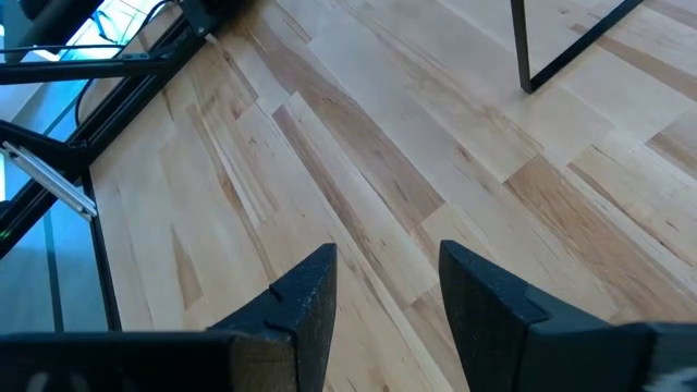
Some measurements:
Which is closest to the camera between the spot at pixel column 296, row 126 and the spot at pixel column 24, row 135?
spot at pixel column 296, row 126
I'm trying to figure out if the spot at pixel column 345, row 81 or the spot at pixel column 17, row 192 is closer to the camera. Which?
spot at pixel column 345, row 81
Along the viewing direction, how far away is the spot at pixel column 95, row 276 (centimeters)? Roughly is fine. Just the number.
50
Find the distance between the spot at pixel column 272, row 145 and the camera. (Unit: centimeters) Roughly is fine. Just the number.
42
